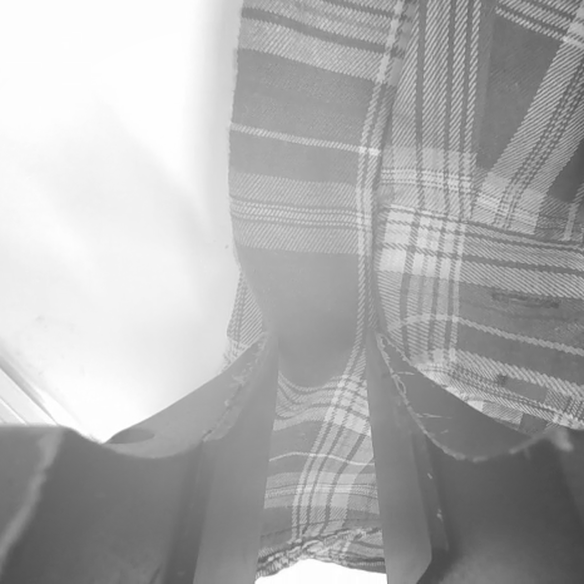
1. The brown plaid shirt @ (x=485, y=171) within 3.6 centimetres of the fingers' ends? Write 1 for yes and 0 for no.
0
